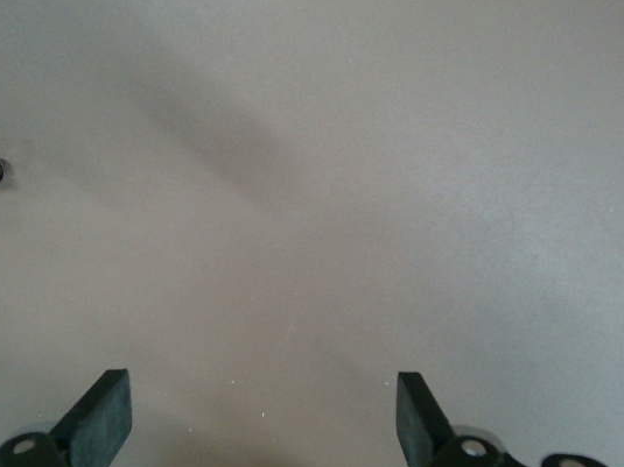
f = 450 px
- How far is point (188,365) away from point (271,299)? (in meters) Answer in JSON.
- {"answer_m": 0.082}
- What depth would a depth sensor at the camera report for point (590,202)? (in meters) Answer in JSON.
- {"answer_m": 0.288}
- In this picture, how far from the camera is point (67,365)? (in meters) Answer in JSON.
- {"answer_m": 0.332}
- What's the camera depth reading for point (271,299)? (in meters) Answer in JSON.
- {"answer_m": 0.312}
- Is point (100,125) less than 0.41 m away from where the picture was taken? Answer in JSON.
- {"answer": true}
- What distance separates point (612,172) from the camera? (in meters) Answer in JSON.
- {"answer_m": 0.282}
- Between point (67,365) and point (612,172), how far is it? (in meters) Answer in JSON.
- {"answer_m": 0.396}
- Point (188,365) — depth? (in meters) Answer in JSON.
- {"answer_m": 0.329}
